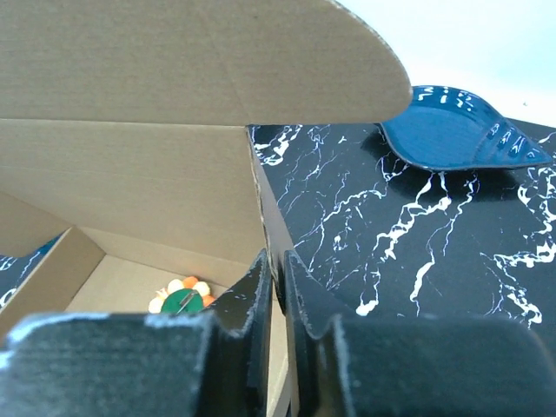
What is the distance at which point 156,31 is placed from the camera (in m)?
0.090

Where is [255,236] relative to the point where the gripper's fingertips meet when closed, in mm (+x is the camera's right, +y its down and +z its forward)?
(-14, -4, 60)

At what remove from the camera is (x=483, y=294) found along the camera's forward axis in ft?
1.044

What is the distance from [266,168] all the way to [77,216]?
0.762ft

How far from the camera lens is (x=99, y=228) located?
314mm

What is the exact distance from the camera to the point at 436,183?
406mm

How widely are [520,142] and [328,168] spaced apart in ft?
0.735

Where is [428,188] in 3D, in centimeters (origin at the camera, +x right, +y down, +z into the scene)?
(17.5, -2.9, 40.2)

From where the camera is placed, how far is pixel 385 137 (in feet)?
1.386

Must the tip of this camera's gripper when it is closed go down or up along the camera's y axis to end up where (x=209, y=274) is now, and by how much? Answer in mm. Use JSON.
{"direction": "down", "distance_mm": 40}

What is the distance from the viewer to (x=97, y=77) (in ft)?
0.373

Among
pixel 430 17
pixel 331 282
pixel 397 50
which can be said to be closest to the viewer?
pixel 331 282

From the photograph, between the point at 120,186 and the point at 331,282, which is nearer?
the point at 120,186

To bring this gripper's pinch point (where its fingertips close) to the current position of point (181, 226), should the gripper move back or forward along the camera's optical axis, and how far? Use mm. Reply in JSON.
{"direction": "forward", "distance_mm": 82}

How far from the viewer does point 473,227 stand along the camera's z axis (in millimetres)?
364

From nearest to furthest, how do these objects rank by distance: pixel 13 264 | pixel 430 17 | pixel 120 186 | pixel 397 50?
pixel 120 186
pixel 13 264
pixel 430 17
pixel 397 50

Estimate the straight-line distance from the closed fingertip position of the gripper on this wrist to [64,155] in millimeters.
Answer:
129

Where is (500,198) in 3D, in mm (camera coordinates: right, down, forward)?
(248, -16, 382)

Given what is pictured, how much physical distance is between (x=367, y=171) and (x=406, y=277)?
149mm

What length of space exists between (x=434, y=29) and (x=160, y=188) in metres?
0.448

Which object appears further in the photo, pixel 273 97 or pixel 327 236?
pixel 327 236

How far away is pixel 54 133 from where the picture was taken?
160mm

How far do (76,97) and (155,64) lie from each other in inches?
1.93

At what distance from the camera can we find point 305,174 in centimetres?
44.0

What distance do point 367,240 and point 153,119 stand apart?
0.287 meters

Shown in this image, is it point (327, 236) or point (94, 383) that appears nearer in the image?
point (94, 383)

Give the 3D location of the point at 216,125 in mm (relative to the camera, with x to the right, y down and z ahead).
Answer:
(-23, -30, 119)
